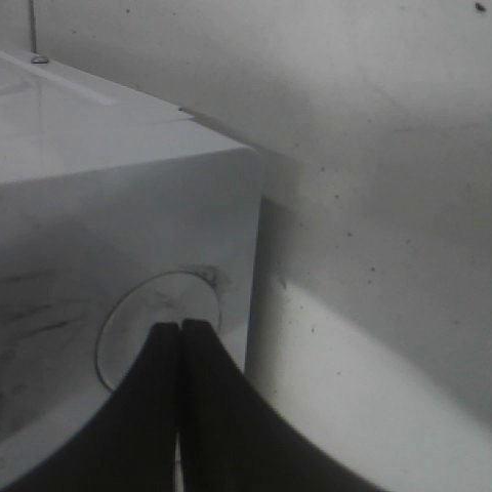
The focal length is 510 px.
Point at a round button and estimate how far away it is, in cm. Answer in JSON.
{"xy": [132, 333], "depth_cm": 12.1}
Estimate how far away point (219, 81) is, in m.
0.164
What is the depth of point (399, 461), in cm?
12.7
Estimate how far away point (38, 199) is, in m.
0.098
